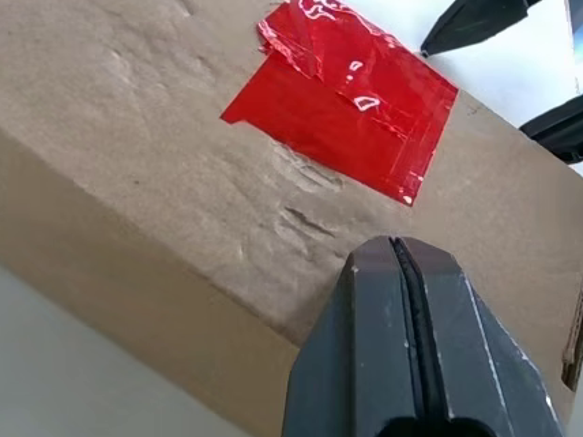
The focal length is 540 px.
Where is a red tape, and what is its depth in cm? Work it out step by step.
Position in the image: (339, 91)
Opposite edges: (266, 49), (441, 131)
Apparent size = sqrt((441 - 266)**2 + (131 - 49)**2) = 193 px
True size ~ 5.0 cm
Distance = focal length * true size / apparent size = 540 * 5.0 / 193 = 14.0 cm
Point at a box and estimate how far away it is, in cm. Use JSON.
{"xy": [86, 61], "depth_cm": 11.0}
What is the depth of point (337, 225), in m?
0.113
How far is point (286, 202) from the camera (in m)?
0.111
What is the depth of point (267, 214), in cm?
10.7
